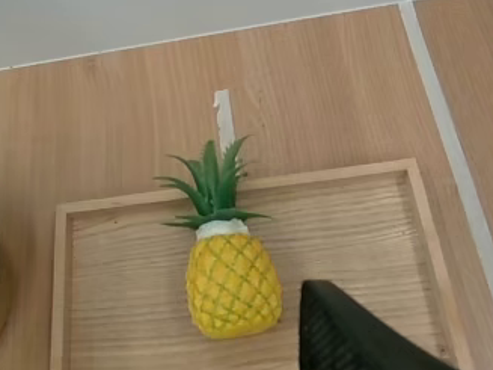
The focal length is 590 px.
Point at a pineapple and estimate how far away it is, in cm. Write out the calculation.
Location: (234, 290)
Opposite edges: (201, 160), (244, 335)
Span in pixels = √((244 - 201)² + (335 - 160)²) = 180 px
Actual span ≈ 11.3 cm
Depth = focal length · actual span / span in pixels = 590 · 11.3 / 180 = 37.0 cm
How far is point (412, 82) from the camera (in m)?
0.454
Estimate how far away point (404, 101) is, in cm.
44.8
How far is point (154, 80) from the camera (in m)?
0.494
